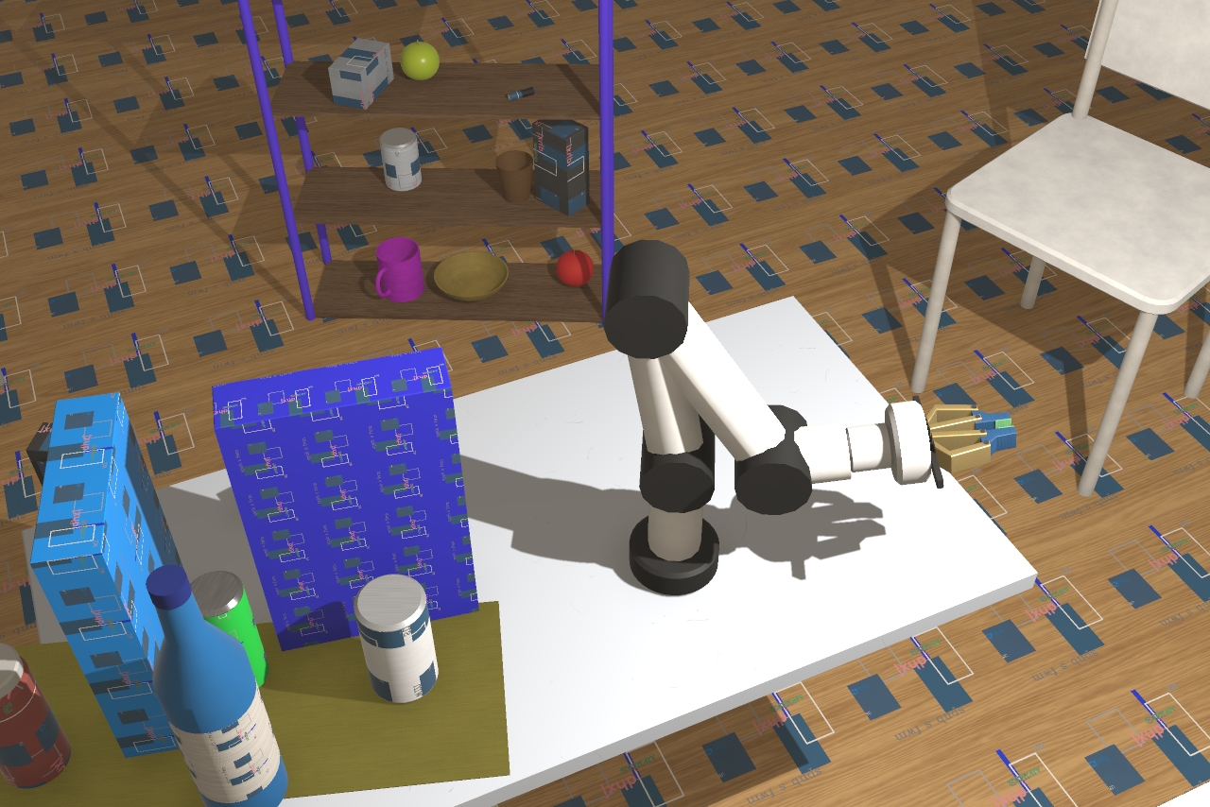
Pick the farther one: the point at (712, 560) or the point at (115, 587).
The point at (712, 560)

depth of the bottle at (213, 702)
1.038 metres

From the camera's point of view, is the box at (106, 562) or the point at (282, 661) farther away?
The point at (282, 661)

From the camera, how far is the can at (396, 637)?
1.179 metres

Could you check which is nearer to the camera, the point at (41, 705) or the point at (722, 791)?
The point at (41, 705)

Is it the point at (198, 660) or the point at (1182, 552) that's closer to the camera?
The point at (198, 660)

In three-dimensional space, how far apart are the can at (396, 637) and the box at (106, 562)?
0.266 metres

